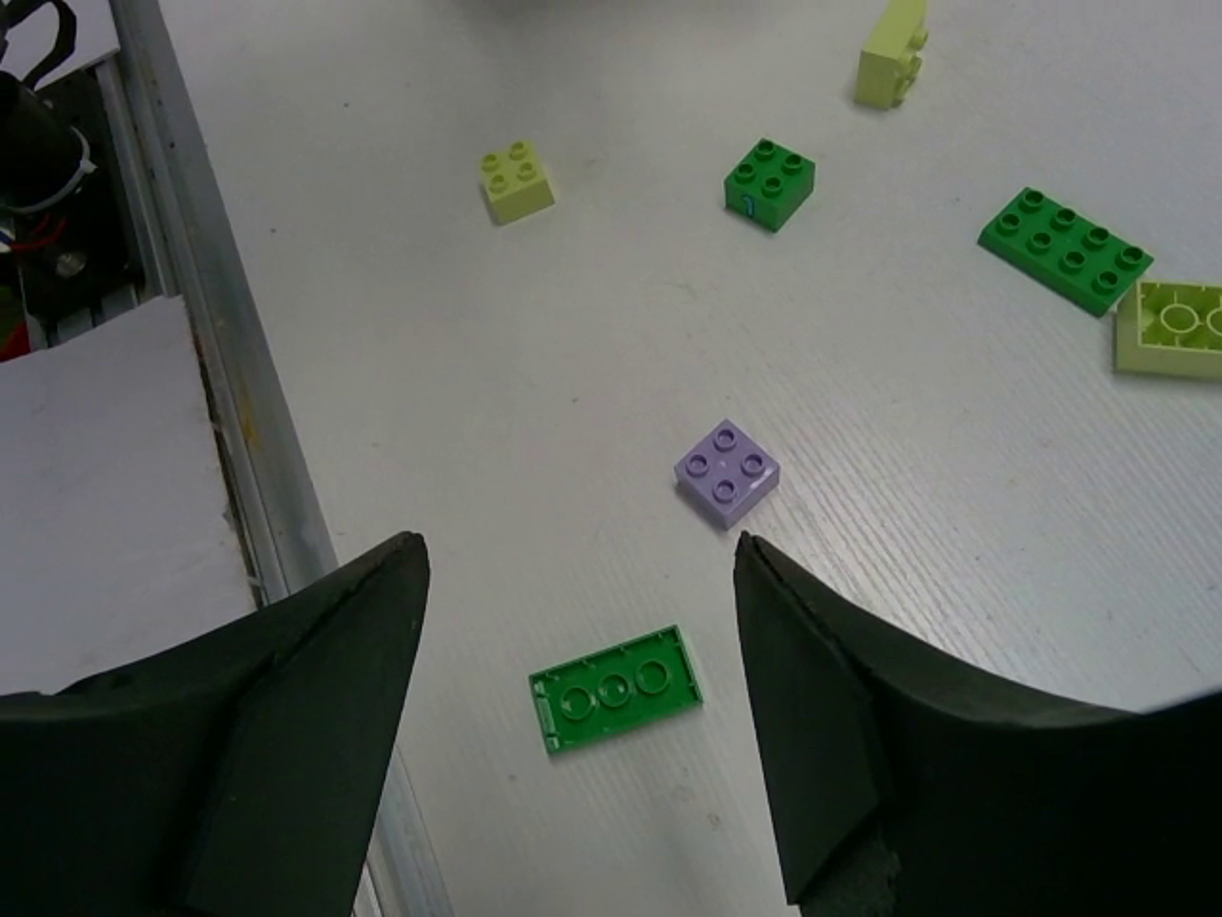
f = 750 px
length estimate for the long green lego located at (608, 692): 6.4 cm
the dark green lego located at (1037, 234) measured width: 3.5 cm
distance between the dark green lego located at (1037, 234) and the yellow-green lego located at (888, 65): 11.1 cm
length estimate for the dark green lego located at (1037, 234): 6.2 cm
width (the long green lego located at (608, 692)): 3.1 cm
